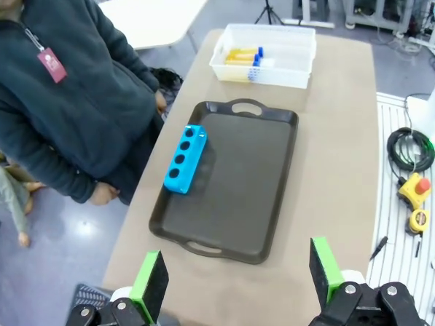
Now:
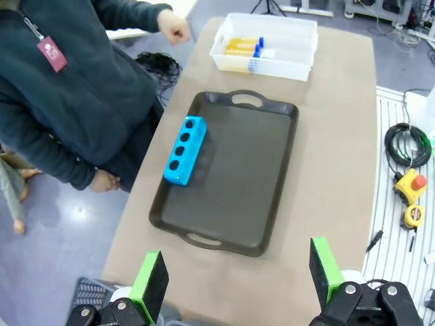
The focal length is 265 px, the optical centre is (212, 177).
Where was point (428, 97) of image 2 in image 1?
[429, 101]
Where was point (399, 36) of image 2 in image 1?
[400, 44]
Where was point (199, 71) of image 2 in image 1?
[199, 82]
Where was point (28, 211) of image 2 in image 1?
[33, 224]
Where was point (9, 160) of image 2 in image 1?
[15, 173]
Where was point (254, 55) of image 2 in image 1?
[254, 64]
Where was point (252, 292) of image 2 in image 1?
[253, 301]
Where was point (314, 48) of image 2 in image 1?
[312, 55]
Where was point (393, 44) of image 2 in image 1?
[394, 52]
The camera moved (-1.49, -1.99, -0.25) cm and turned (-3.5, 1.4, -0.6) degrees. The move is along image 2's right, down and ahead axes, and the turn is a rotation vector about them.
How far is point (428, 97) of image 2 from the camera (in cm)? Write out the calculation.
Match in image 1: (429, 101)
Lens distortion: too large to triangulate
Depth by eye ≈ 61.6 cm
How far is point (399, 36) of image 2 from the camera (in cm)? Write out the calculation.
Match in image 1: (400, 44)
Lens distortion: too large to triangulate
Depth by eye ≈ 171.6 cm
